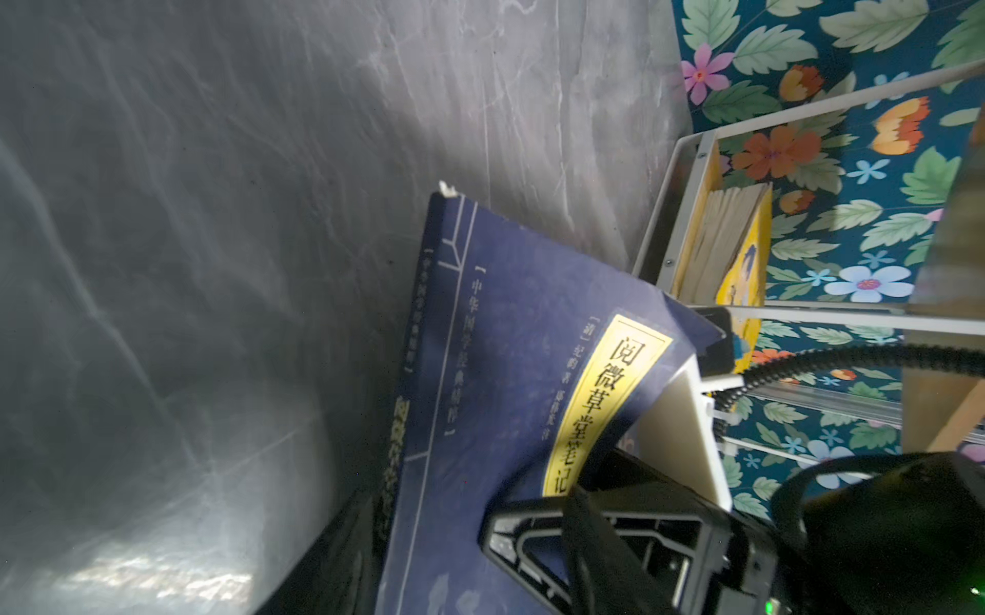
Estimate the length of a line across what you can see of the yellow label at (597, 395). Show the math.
True size: about 7.1 cm
Opposite edges: (546, 471), (645, 325)
Size in the image = sqrt((645 - 546)^2 + (471 - 325)^2) = 176 px
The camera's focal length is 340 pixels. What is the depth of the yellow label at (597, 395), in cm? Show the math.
Distance from the camera = focal length * true size / size in the image = 340 * 7.1 / 176 = 13.7 cm
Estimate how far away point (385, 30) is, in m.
0.13
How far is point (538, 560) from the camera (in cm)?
13.2
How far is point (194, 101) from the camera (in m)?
0.10
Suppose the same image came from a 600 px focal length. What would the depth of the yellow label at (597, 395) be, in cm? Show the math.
Distance from the camera = focal length * true size / size in the image = 600 * 7.1 / 176 = 24.2 cm
